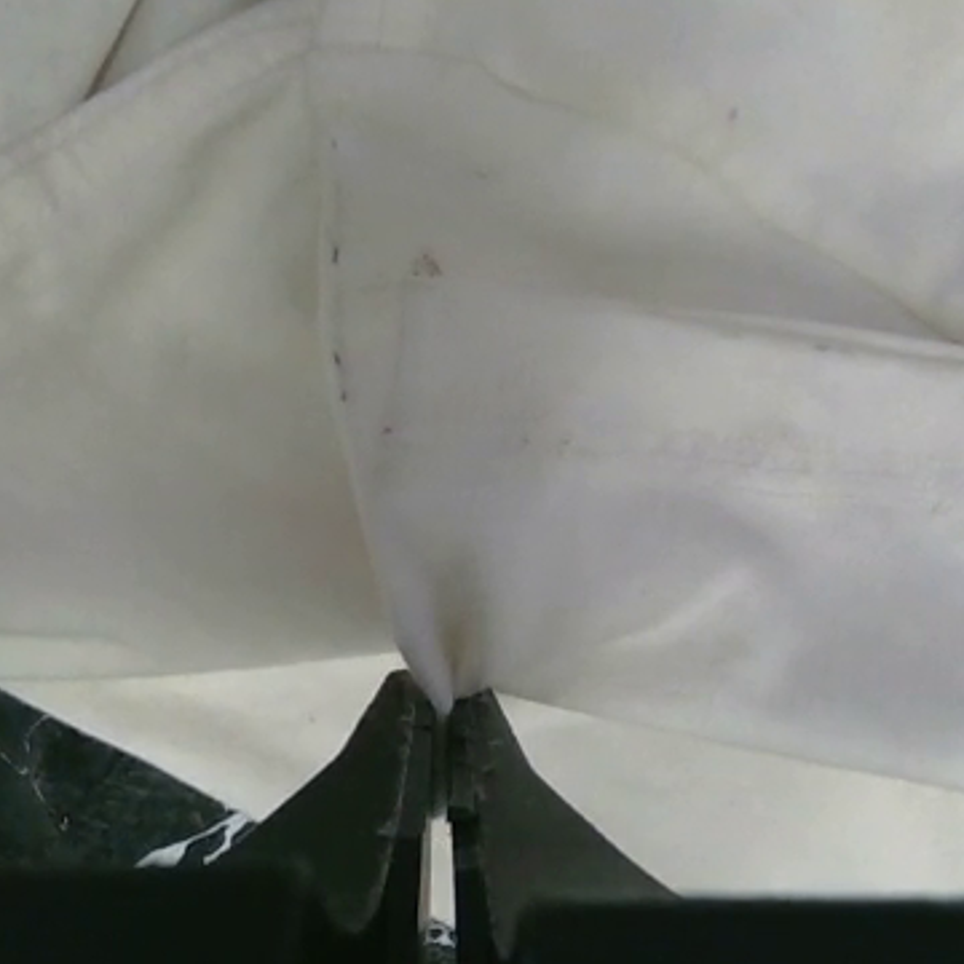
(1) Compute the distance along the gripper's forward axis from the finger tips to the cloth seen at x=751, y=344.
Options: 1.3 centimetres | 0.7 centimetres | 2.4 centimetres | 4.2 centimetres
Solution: 4.2 centimetres
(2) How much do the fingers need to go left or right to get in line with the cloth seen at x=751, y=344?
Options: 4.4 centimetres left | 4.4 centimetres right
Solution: 4.4 centimetres right
